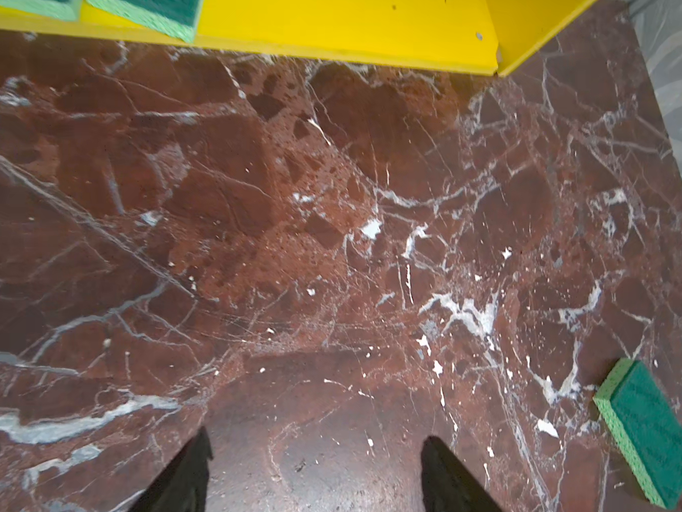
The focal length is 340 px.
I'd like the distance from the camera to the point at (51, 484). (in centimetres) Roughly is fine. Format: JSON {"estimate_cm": 17}
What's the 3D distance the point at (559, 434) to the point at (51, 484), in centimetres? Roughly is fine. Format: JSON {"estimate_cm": 40}
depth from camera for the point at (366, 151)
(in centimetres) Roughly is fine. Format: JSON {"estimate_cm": 32}
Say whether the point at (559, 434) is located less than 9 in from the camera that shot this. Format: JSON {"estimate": false}
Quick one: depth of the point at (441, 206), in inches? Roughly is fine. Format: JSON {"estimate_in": 13}
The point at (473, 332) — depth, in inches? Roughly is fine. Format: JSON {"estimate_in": 13}
